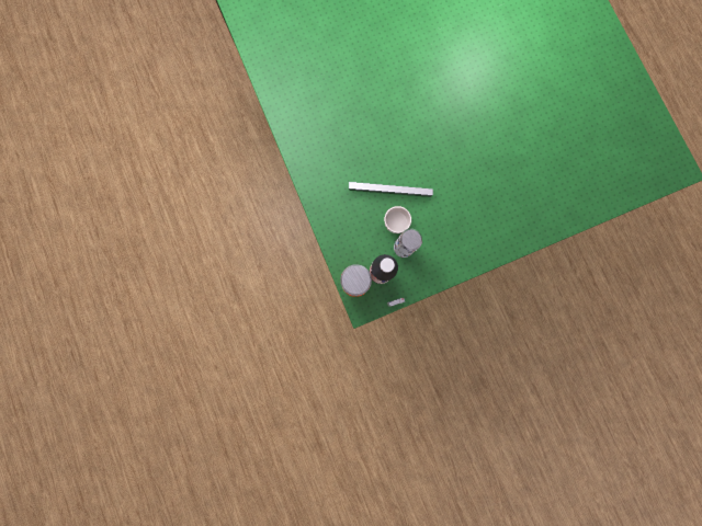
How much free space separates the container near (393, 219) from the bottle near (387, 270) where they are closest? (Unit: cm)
approx. 8cm
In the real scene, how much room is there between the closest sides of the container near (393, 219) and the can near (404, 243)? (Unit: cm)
approx. 1cm
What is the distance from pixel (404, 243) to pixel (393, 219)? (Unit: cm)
approx. 16cm
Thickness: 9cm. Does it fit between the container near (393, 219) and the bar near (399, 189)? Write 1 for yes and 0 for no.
0
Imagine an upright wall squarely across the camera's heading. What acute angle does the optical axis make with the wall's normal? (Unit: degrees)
approx. 84°
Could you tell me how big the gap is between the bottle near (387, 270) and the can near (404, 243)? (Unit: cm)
approx. 3cm
